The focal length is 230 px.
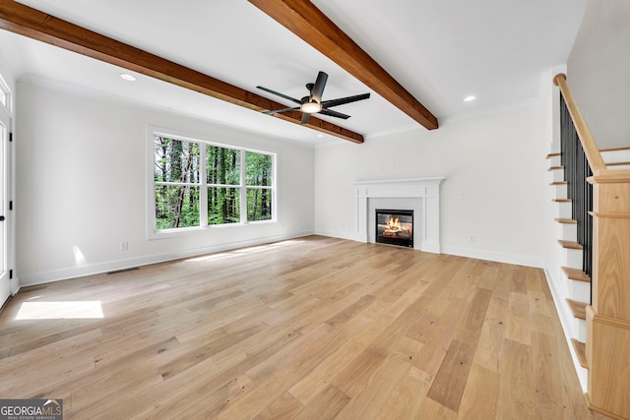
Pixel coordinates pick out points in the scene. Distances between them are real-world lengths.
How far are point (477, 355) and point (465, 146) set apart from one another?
3698 millimetres

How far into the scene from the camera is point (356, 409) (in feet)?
3.87

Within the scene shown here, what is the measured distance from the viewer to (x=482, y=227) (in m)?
4.00

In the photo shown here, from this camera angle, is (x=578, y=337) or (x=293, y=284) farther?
(x=293, y=284)

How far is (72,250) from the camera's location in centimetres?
318

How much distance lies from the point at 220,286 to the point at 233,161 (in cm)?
306

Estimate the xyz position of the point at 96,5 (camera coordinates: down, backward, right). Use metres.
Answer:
(-1.60, -1.83, -1.70)

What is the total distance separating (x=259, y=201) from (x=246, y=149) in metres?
1.24

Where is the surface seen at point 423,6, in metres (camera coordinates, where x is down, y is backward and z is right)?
(-1.62, -1.86, 0.86)

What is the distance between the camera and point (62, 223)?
10.2ft

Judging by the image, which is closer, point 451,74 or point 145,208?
point 451,74

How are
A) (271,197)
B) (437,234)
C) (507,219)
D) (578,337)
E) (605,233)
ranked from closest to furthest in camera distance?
(605,233), (578,337), (507,219), (437,234), (271,197)

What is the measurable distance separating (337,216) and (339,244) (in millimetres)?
1074

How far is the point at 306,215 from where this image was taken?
6516 millimetres

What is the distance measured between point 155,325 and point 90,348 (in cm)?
40

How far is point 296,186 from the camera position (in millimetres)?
6215

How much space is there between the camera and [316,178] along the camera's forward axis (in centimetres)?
664

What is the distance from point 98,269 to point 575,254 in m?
5.31

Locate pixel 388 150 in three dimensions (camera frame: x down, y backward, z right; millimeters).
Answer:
(-1314, -5199, 1632)

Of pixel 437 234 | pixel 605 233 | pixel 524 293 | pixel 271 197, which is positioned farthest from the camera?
pixel 271 197

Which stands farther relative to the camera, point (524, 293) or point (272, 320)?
point (524, 293)

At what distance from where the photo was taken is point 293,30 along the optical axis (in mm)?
1852

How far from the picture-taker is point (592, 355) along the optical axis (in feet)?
3.84
